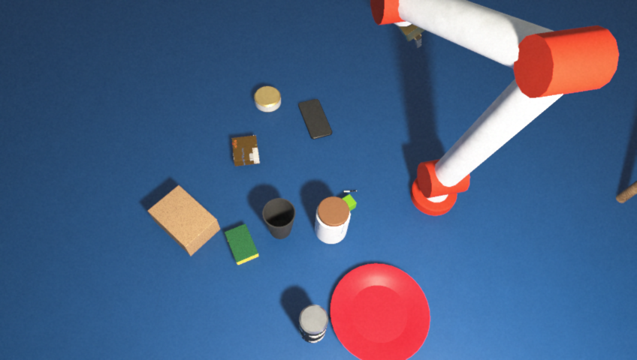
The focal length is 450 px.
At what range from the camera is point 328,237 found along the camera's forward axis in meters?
1.195

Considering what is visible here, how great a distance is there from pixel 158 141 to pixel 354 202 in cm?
63.2

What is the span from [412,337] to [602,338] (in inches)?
19.30

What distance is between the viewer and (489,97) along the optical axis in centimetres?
152.4

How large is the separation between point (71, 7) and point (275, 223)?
1.158 meters

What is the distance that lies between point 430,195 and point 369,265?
24.8 cm

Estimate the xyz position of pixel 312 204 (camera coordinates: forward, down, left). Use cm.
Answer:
(129.7, 7.0, 1.8)

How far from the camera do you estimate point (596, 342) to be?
3.736ft

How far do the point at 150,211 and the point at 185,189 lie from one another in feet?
0.459

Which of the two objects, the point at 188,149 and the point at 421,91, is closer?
the point at 188,149

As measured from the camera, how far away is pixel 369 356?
1084 millimetres

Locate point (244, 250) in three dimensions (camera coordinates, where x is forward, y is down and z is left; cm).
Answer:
(119.3, 18.6, 19.6)

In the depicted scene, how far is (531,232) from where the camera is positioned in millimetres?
1282

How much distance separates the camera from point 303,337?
1079 mm

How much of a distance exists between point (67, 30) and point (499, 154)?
153.9 cm

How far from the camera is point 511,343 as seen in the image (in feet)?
3.706

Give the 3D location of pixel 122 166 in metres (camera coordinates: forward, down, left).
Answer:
(1.332, -0.039, 0.582)

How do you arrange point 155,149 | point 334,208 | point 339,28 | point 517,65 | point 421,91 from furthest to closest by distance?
point 339,28 > point 421,91 > point 155,149 > point 334,208 > point 517,65

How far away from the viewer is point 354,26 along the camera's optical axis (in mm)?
1665

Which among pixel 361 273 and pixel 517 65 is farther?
pixel 361 273

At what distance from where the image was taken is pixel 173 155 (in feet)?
4.459

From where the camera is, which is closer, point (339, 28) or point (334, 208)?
point (334, 208)

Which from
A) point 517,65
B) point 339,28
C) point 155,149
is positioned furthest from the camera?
point 339,28
